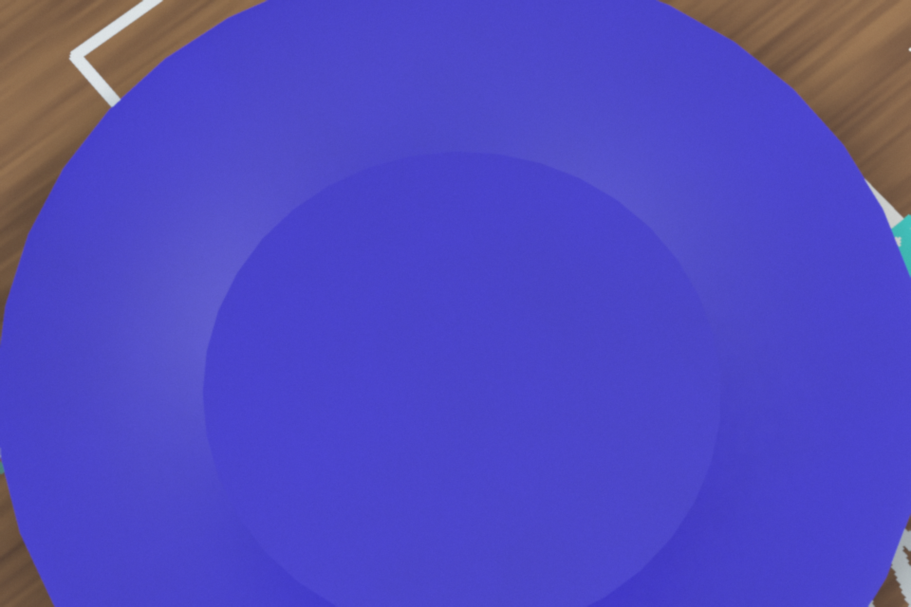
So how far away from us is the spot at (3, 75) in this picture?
22.5in
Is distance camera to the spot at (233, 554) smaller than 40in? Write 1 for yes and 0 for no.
1
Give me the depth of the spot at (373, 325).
21.5in
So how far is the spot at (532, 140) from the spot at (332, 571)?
3.9in
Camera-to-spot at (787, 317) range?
21.3in
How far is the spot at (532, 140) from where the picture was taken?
22.1in
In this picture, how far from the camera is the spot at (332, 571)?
20.8in
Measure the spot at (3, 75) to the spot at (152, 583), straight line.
4.7in
